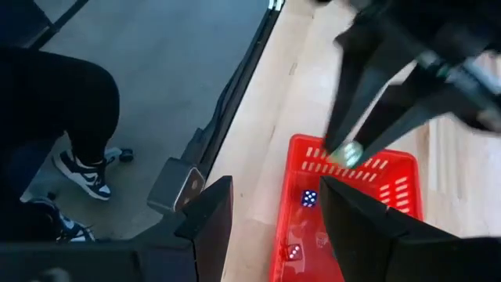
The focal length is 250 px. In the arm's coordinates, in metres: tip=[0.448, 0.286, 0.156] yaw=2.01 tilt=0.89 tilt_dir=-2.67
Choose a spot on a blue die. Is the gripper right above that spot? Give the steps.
Blue die: pixel (308, 199)
Spot straight below the gripper: (274, 230)
Gap right in the image ~ 0.036 m
Gap up in the image ~ 0.037 m
Image right, in the arm's axes = (cos(yaw), sin(yaw)) = (cos(2.01), sin(2.01)) = (-0.425, 0.905)
Image up, in the arm's axes = (-sin(yaw), cos(yaw)) = (-0.905, -0.425)
Move = gap right * image right + gap up * image up = 0.036 * (-0.425, 0.905) + 0.037 * (-0.905, -0.425) = (-0.049, 0.017) m
Goal = tip + move = (0.448, 0.286) + (-0.049, 0.017) = (0.399, 0.303) m
Length of the move = sqrt((-0.049)**2 + 0.017**2) = 0.052 m
Lined up (within 0.02 m)? 0.052 >= 0.02, so no
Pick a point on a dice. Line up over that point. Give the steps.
Dice: pixel (294, 251)
Spot straight below the gripper: (274, 230)
Gap right in the image ~ 0.019 m
Gap up in the image ~ -0.010 m
Image right, in the arm's axes = (cos(yaw), sin(yaw)) = (cos(2.01), sin(2.01)) = (-0.425, 0.905)
Image up, in the arm's axes = (-sin(yaw), cos(yaw)) = (-0.905, -0.425)
Move = gap right * image right + gap up * image up = 0.019 * (-0.425, 0.905) + (-0.010) * (-0.905, -0.425) = (0.001, 0.021) m
Goal = tip + move = (0.448, 0.286) + (0.001, 0.021) = (0.449, 0.307) m
Length of the move = sqrt(0.001**2 + 0.021**2) = 0.021 m
Lined up before moving (within 0.02 m)? 0.021 >= 0.02, so no
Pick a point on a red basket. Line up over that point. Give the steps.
Red basket: pixel (385, 177)
Spot straight below the gripper: (274, 230)
Gap right in the image ~ 0.113 m
Gap up in the image ~ 0.056 m
Image right, in the arm's axes = (cos(yaw), sin(yaw)) = (cos(2.01), sin(2.01)) = (-0.425, 0.905)
Image up, in the arm's axes = (-sin(yaw), cos(yaw)) = (-0.905, -0.425)
Move = gap right * image right + gap up * image up = 0.113 * (-0.425, 0.905) + 0.056 * (-0.905, -0.425) = (-0.099, 0.078) m
Goal = tip + move = (0.448, 0.286) + (-0.099, 0.078) = (0.349, 0.364) m
Length of the move = sqrt((-0.099)**2 + 0.078**2) = 0.126 m
Lined up before moving (within 0.02 m)? 0.126 >= 0.02, so no
